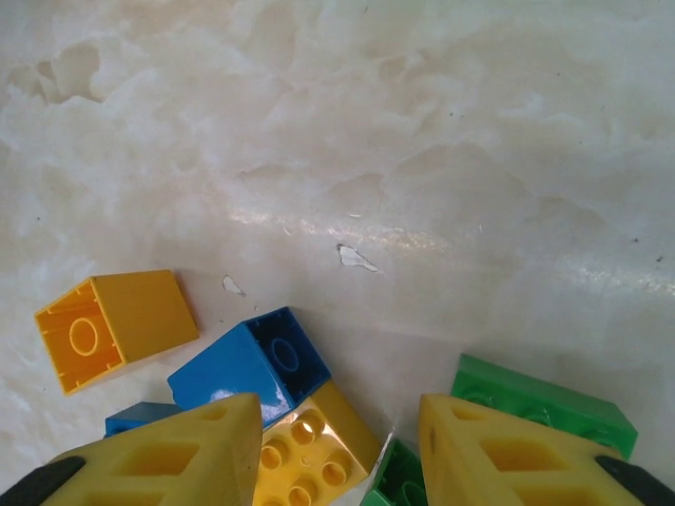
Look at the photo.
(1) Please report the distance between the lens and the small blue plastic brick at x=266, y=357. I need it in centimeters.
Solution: Estimated at 12.9 cm.
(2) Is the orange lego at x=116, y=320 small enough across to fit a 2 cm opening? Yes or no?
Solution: No
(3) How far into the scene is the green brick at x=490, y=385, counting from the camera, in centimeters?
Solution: Looks like 11.9 cm.
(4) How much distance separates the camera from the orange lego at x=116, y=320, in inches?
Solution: Maybe 5.4 in.
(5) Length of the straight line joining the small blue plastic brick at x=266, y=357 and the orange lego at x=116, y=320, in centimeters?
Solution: It's about 5.3 cm.
